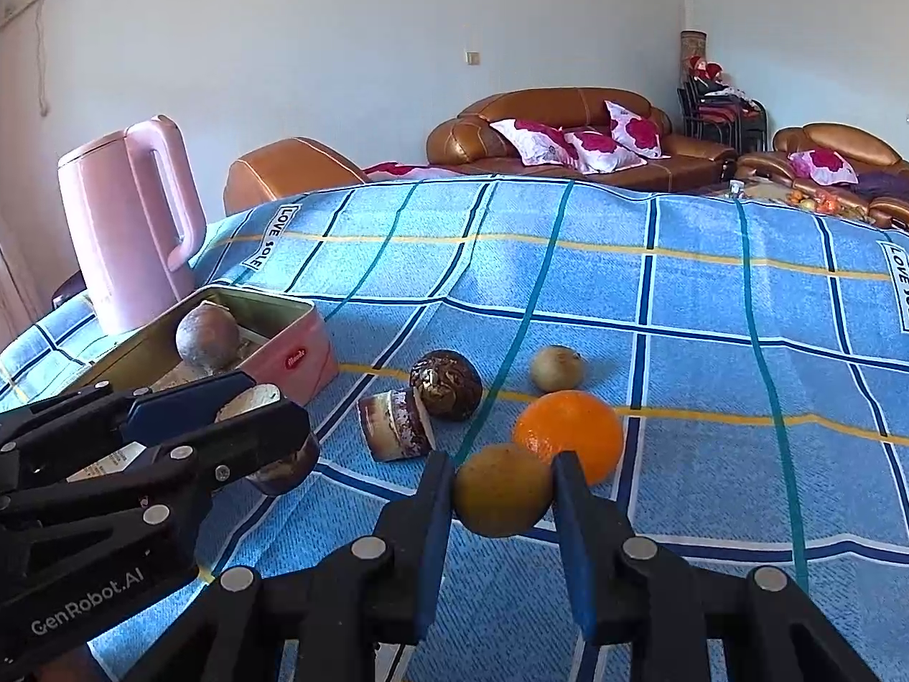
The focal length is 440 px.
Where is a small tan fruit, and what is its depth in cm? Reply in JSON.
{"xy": [556, 367], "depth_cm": 22.9}
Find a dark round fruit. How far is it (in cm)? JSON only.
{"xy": [447, 385], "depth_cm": 21.1}
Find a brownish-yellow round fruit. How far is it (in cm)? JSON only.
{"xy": [502, 491], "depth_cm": 10.6}
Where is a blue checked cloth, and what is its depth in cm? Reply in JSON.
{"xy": [709, 322], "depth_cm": 27.8}
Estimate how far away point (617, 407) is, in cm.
22.6
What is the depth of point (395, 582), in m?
0.07
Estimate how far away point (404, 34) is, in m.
2.03
